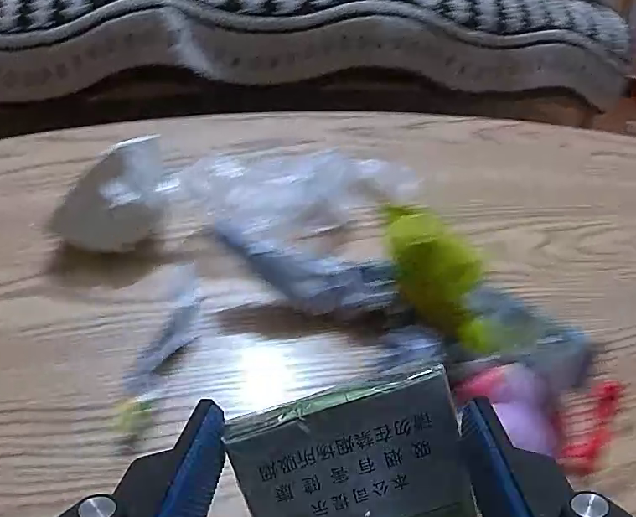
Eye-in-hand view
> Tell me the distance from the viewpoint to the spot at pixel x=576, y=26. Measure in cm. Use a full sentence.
The camera sees the spot at pixel x=576, y=26 at a depth of 94.3 centimetres.
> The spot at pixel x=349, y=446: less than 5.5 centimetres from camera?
Nope.
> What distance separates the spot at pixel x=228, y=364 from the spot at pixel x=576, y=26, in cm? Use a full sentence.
From the spot at pixel x=228, y=364 to the spot at pixel x=576, y=26 it is 107.1 centimetres.
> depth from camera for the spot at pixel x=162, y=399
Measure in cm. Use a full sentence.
The z-distance from the camera to the spot at pixel x=162, y=399 is 25.2 centimetres.
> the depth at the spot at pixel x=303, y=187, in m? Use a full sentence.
The distance between the lens and the spot at pixel x=303, y=187 is 0.342 metres.
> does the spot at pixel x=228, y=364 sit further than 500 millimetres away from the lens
Nope.
